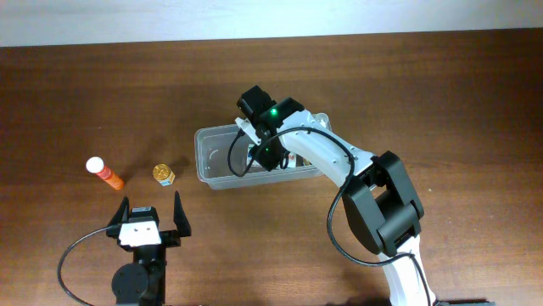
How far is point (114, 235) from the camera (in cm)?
70.9
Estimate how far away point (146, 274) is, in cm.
59.7
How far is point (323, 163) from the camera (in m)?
0.587
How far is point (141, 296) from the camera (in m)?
0.587
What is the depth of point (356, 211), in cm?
51.9
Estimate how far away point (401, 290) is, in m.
0.623
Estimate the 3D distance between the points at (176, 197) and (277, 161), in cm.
22.3
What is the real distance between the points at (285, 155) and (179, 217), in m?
0.262
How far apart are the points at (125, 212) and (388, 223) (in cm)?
49.8
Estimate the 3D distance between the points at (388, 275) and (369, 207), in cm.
18.7
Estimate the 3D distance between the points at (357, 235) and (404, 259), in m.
0.079
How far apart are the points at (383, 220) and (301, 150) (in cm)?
17.7
